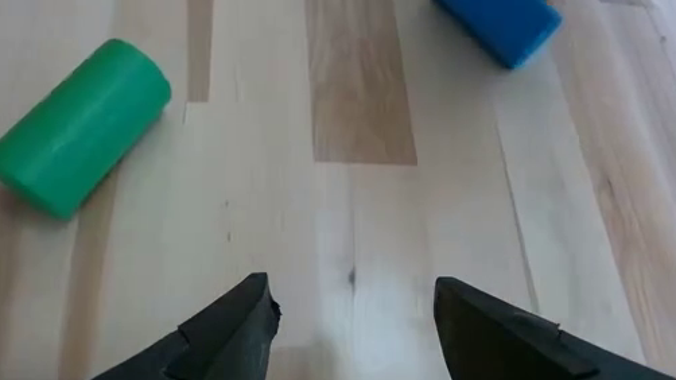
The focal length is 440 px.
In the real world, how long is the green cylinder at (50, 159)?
6.2 cm
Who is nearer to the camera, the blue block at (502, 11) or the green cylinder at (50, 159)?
the green cylinder
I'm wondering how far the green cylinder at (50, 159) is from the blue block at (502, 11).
19.8 cm
